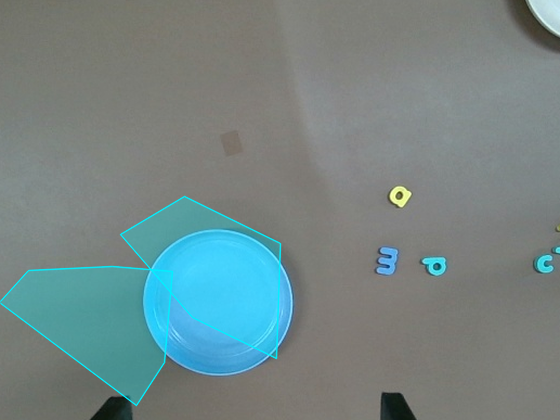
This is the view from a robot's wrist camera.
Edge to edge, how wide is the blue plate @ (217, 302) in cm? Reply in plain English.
Somewhere near 19.8 cm.
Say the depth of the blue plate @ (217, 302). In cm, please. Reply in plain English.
The camera is 57.5 cm from the blue plate @ (217, 302).
